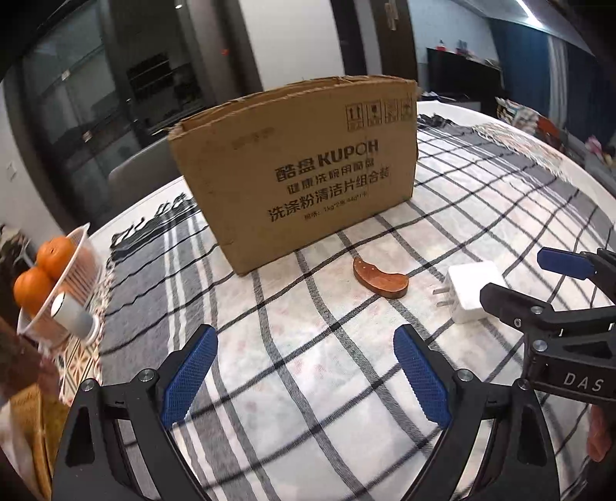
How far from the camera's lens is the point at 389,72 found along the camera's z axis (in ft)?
6.485

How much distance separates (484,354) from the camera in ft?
0.442

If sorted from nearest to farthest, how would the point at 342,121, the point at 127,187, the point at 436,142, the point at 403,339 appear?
the point at 403,339
the point at 342,121
the point at 436,142
the point at 127,187

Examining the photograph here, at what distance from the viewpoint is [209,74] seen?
3.480ft

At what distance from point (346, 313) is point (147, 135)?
4.883 ft

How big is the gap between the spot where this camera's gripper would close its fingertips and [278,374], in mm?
63

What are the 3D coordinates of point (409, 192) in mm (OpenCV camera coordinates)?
(127, -85, 262)

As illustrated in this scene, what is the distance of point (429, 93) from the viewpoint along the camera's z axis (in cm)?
208.3

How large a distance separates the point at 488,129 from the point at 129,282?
910 mm

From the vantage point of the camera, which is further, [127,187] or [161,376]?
[127,187]

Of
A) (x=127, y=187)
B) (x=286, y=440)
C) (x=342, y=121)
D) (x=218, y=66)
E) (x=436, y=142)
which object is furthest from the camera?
(x=218, y=66)

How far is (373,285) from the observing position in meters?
0.192

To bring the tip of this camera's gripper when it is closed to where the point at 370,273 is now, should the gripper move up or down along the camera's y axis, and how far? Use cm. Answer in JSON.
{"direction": "up", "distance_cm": 2.5}

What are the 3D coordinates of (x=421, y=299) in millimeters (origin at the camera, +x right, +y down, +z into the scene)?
(99, 31, 182)

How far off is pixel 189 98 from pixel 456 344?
3.700 metres

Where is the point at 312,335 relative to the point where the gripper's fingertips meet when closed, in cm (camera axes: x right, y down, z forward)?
(0.6, 2.3, 5.1)

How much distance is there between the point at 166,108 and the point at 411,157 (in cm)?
360.7

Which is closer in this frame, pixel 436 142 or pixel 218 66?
pixel 436 142

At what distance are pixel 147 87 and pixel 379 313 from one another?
147.91 inches

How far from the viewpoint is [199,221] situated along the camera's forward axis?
1.093ft

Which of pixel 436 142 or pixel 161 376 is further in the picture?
pixel 436 142

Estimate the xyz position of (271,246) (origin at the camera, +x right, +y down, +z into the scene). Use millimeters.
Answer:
(-33, -15, 227)

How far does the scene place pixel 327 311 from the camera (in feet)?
0.636

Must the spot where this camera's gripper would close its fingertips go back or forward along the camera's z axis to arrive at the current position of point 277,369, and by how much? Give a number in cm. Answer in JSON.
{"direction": "forward", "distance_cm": 3.6}

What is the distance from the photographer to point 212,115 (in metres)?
0.234

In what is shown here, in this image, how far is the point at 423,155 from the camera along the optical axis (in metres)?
0.356

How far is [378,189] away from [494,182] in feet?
0.776
